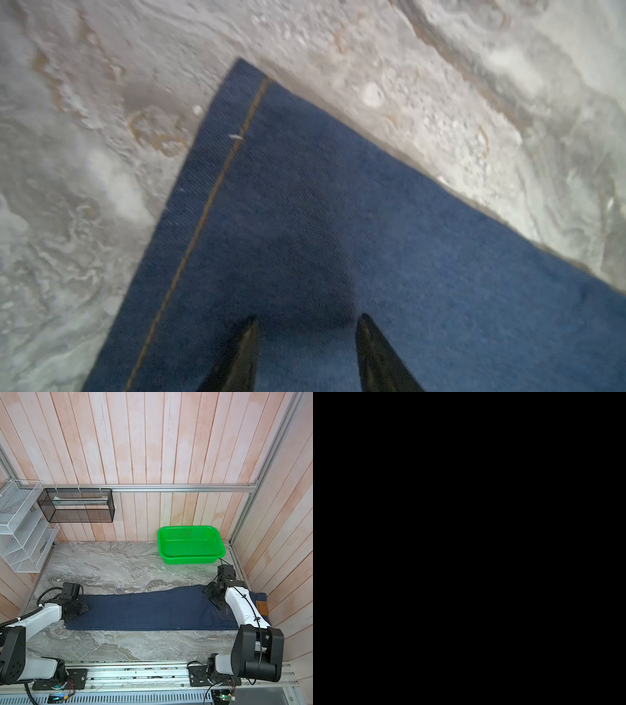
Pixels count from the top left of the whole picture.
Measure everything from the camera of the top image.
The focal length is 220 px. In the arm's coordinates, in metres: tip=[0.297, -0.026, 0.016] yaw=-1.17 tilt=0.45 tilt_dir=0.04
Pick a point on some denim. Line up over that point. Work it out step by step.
Denim: at (338, 220)
Where the gripper would land: (301, 320)
Offset right in the picture ≈ 0.017 m
Offset up in the picture ≈ 0.042 m
Picture right, in the arm's axes = (cos(yaw), sin(yaw)) = (cos(-1.17), sin(-1.17)) = (0.390, -0.921)
Picture up, in the arm's axes = (-sin(yaw), cos(yaw)) = (0.921, 0.390)
Move = offset right × picture right + offset up × picture up = 0.017 × (0.390, -0.921) + 0.042 × (0.921, 0.390) = (0.045, 0.001) m
Target = tip + move = (0.297, -0.026) + (0.045, 0.001) = (0.342, -0.025) m
Length of the move = √(0.045² + 0.001²) = 0.045 m
Lined up before the move (within 0.02 m)? 0.045 ≥ 0.02, so no
